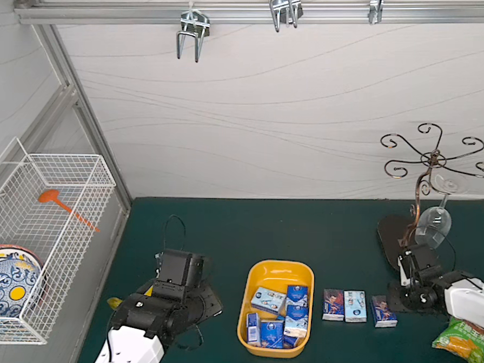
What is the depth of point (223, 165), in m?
1.16
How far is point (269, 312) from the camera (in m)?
0.98
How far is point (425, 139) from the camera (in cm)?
92.6
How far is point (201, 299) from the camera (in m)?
0.71
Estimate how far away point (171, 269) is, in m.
0.60
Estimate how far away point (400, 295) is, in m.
0.83
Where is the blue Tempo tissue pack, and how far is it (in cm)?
(271, 332), 90.0 cm
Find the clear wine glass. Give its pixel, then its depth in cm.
(433, 228), 90.7 cm
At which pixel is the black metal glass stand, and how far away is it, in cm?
(396, 235), 111.5 cm
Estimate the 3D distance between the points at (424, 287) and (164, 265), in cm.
44.7
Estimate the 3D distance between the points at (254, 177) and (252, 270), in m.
0.33
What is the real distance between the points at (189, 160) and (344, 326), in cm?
65.1
